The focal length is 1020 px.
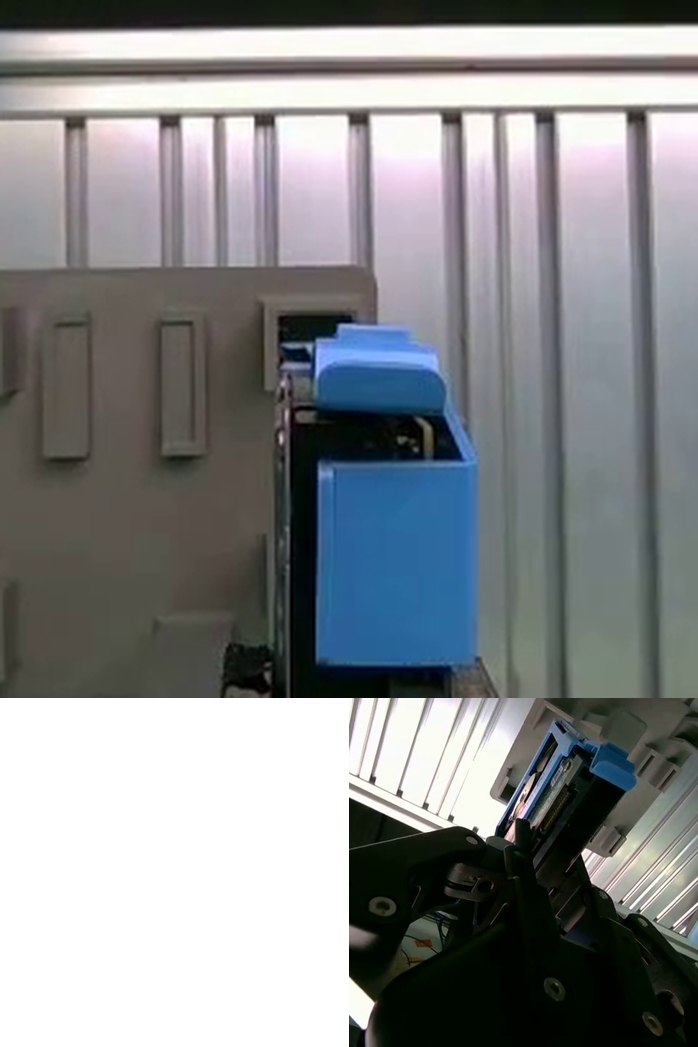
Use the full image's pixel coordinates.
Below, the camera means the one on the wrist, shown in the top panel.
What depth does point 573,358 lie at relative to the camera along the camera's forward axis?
0.439 metres

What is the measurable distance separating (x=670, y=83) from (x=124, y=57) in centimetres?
23.3

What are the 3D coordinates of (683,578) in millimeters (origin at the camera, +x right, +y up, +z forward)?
(142, -97, 448)

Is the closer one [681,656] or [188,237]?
[188,237]

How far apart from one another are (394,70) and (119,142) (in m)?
0.120

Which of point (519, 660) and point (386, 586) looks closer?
point (386, 586)

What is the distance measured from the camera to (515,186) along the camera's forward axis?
0.432m

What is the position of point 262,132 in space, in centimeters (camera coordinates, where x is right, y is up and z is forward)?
(-3.6, 9.2, 42.1)

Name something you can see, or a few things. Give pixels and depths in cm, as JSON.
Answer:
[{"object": "holder block", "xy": [77, 506], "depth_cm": 41.2}]

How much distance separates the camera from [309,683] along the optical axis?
0.432 ft

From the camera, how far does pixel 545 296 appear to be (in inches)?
17.17

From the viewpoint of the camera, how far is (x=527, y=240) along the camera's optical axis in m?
0.434

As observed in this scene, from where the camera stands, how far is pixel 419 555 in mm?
124

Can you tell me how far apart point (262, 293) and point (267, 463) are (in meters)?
0.069

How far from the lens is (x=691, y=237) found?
1.444 ft

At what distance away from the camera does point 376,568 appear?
123 millimetres

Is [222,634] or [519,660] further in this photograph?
[519,660]

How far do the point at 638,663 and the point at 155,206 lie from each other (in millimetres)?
281
